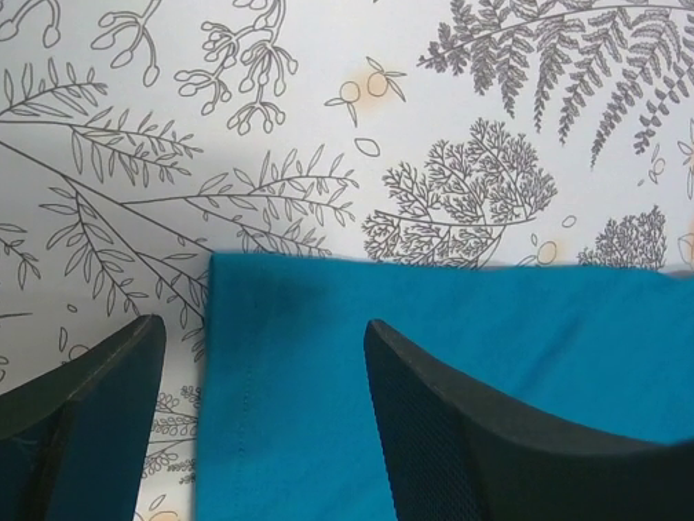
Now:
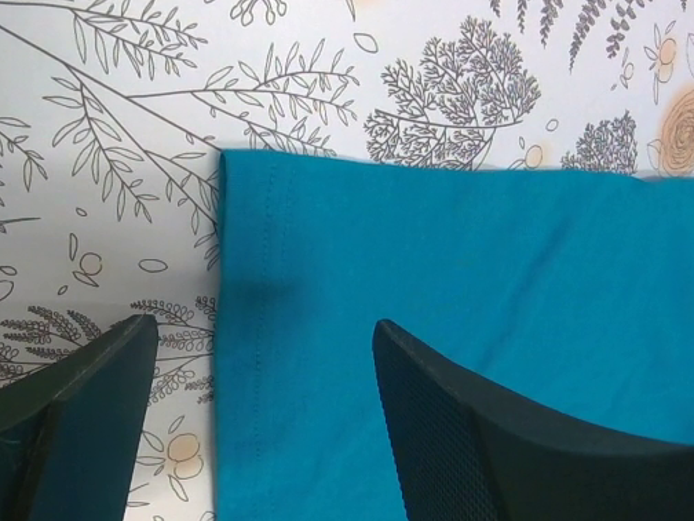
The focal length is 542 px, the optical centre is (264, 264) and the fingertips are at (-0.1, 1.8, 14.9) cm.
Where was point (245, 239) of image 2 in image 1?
[233, 333]
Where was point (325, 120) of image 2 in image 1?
[321, 222]
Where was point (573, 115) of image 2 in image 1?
[593, 211]
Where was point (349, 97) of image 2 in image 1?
[347, 199]
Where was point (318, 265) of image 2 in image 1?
[307, 359]
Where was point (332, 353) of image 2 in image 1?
[319, 441]
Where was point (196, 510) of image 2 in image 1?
out of view
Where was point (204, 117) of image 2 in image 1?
[197, 221]
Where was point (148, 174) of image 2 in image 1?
[138, 274]
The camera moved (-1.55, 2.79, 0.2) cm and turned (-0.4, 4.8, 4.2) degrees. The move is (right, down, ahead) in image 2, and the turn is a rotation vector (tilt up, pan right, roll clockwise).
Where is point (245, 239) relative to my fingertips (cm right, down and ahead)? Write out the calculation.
Match in image 1: (233, 333)
Lens distortion: small
Corrected for the turn = (233, 333) rotated by (0.4, -4.8, -4.2) degrees = (192, 333)
Shift in y = 333 − 239 = 94 px
Pixels from centre = 333 − 264 = 69 px
Depth = (focal length × move down − pixels from centre × move ahead) ÷ shift = (542 × 2.79 − 69 × 0.2) ÷ 94 = (1512.18 − 13.8) ÷ 94 = 1498.38 ÷ 94 = 15.9 cm
Right of the camera = (x − centre x) × depth ÷ focal length = (245 − 264) × 15.9 ÷ 542 = -0.6 cm
Down from the camera = (y − centre y) × depth ÷ focal length = (239 − 264) × 15.9 ÷ 542 = -0.7 cm
Offset = (right, down, depth) − fingertips = (-0.6, -0.7, 15.9) − (-0.1, 1.8, 14.9) = (-0.5, -2.5, 1.0) cm
Between the fingers? no
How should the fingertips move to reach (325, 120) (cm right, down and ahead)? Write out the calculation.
Match in image 1: (321, 222)
Lens distortion: small
Corrected for the turn = (321, 222) rotated by (0.4, -4.8, -4.2) degrees = (272, 216)
Shift in y = 216 − 120 = 96 px
Pixels from centre = 216 − 264 = -48 px
Depth = (focal length × move down − pixels from centre × move ahead) ÷ shift = (542 × 2.79 − (-48) × 0.2) ÷ 96 = (1512.18 − (-9.6)) ÷ 96 = 1521.78 ÷ 96 = 15.9 cm
Right of the camera = (x − centre x) × depth ÷ focal length = (325 − 264) × 15.9 ÷ 542 = 1.8 cm
Down from the camera = (y − centre y) × depth ÷ focal length = (120 − 264) × 15.9 ÷ 542 = -4.2 cm
Offset = (right, down, depth) − fingertips = (1.8, -4.2, 15.9) − (-0.1, 1.8, 14.9) = (1.9, -6.0, 1.0) cm
Between the fingers? no
